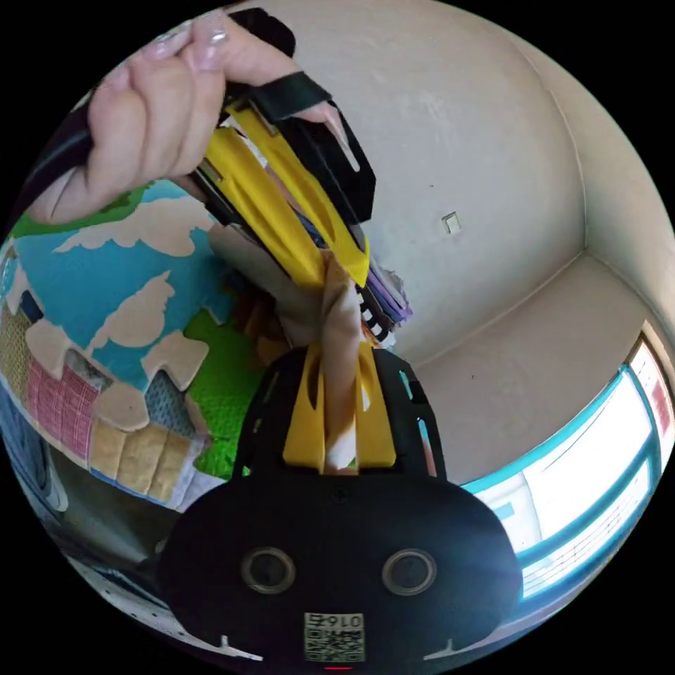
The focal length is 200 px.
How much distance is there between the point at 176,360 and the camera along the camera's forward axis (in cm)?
10.5

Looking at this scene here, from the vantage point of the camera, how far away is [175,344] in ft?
0.356
